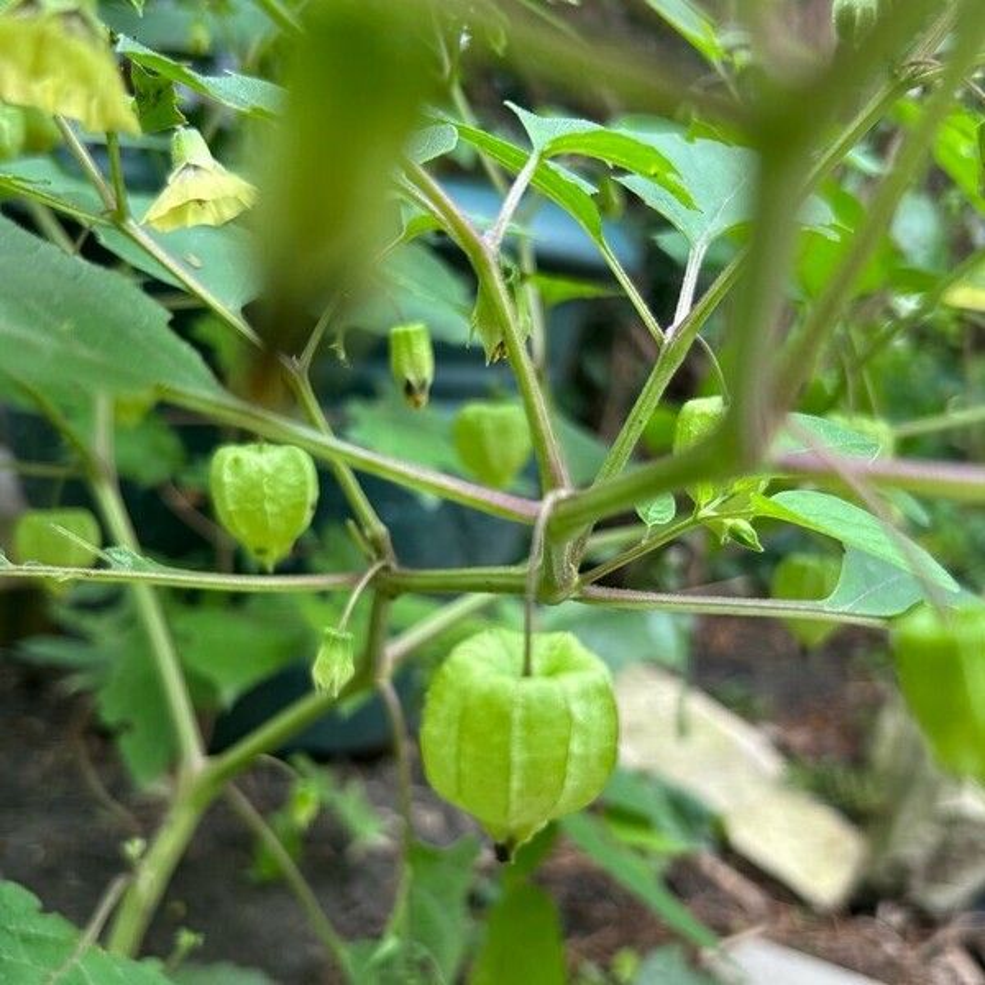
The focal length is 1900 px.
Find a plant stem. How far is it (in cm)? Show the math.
Pixel: (145, 591)
Edges: (96, 401), (194, 772)
Apparent span = √((194 - 96)² + (772 - 401)²) = 384 px
Real span ≈ 9.7 cm
Distance from the camera = focal length · real span / apparent span = 1900 · 9.7 / 384 = 48.0 cm
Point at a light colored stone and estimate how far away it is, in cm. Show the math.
Pixel: (737, 783)
Edges: (619, 678), (852, 885)
Apparent span = √((852 - 619)² + (885 - 678)²) = 312 px
Real span ≈ 12.7 cm
Distance from the camera = focal length · real span / apparent span = 1900 · 12.7 / 312 = 77.3 cm
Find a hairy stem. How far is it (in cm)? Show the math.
Pixel: (503, 317)
Edges: (411, 163), (565, 485)
Apparent span = √((565 - 411)² + (485 - 163)²) = 357 px
Real span ≈ 5.6 cm
Distance from the camera = focal length · real span / apparent span = 1900 · 5.6 / 357 = 29.8 cm
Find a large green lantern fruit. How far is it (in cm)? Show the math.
Pixel: (519, 731)
Edges: (490, 834), (549, 632)
Apparent span = √((549 - 490)² + (834 - 632)²) = 210 px
Real span ≈ 3.6 cm
Distance from the camera = focal length · real span / apparent span = 1900 · 3.6 / 210 = 32.6 cm
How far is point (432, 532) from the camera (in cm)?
66.7
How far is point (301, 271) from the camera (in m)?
0.165
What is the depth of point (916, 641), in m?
0.223
